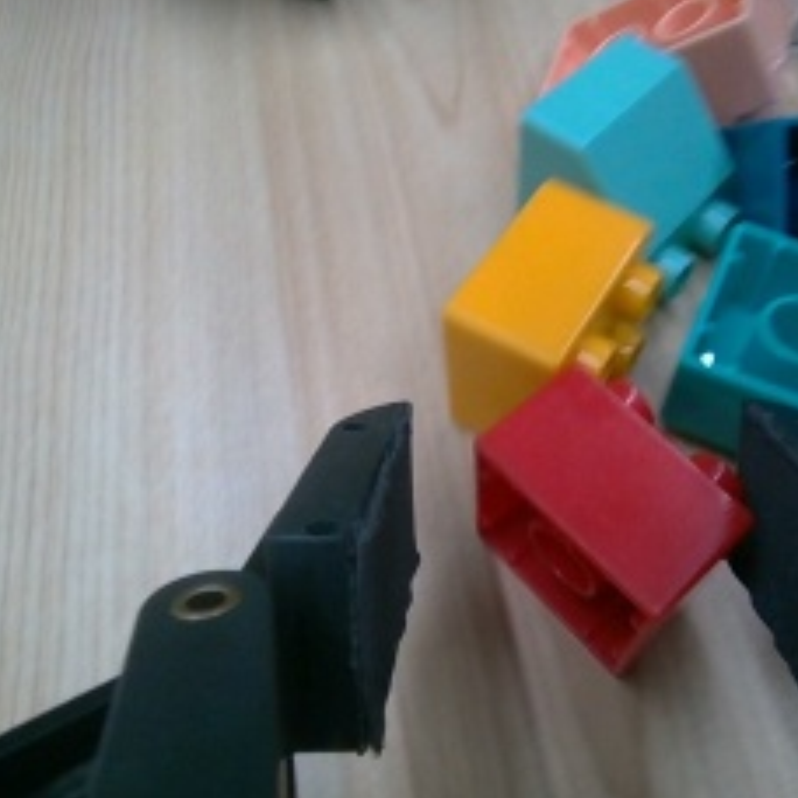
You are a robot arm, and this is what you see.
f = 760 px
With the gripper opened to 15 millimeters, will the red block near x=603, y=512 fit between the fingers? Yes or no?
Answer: No.
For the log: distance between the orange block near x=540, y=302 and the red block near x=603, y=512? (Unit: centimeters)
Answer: 3.9
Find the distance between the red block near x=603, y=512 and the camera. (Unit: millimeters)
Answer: 80
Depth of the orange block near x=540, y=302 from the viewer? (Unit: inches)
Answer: 4.3
